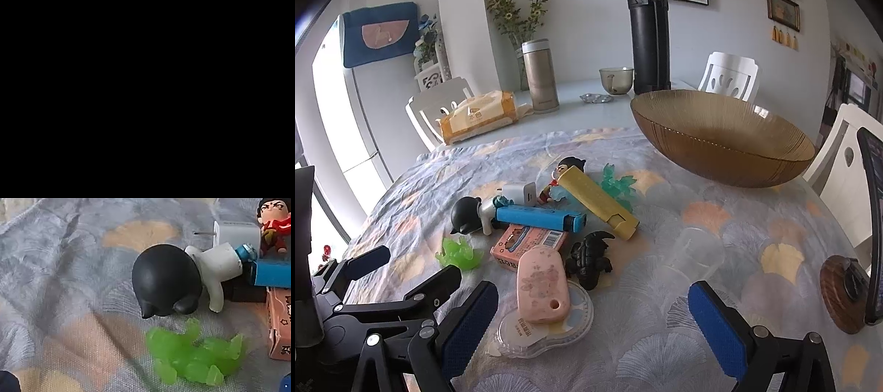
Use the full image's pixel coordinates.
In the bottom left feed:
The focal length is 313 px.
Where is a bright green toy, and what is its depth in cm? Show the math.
Location: (193, 353)
Opposite edges: (148, 350), (244, 353)
Span in pixels = sqrt((244 - 148)^2 + (353 - 350)^2) = 96 px
True span ≈ 4.6 cm
Depth = focal length * true span / span in pixels = 313 * 4.6 / 96 = 15.0 cm
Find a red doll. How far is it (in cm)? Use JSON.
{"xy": [277, 219], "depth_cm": 21.4}
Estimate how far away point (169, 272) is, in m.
0.16
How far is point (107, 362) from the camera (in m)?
0.16
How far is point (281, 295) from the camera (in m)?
0.16
